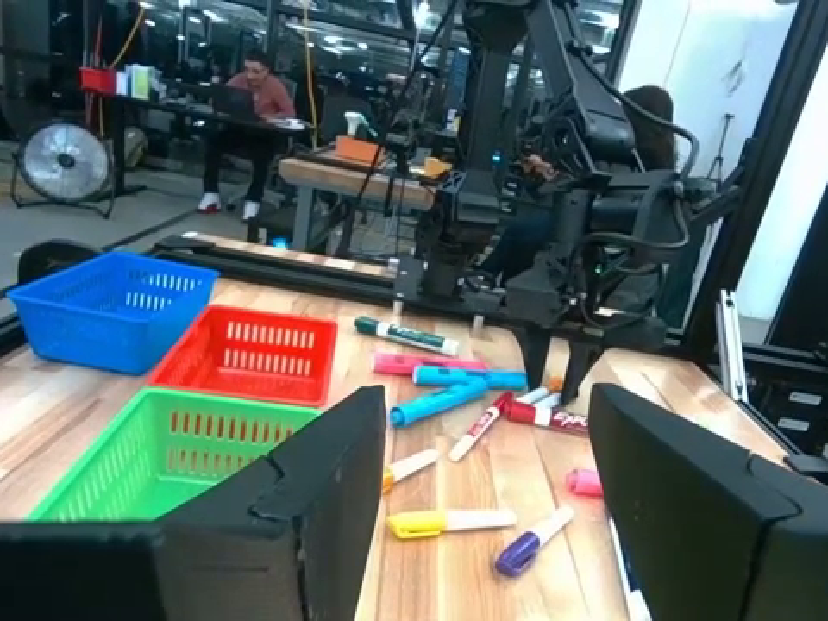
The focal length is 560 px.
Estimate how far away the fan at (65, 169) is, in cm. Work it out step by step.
Actual size ≈ 50.3 cm
Edges: (61, 204), (71, 123)
Size in the image = √((71 - 61)² + (204 - 123)²) = 82 px
Depth = focal length × actual size / size in the image = 560 × 50.3 / 82 = 343.5 cm
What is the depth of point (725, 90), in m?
3.640
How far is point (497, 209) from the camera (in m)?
0.694
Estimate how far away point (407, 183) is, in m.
1.876
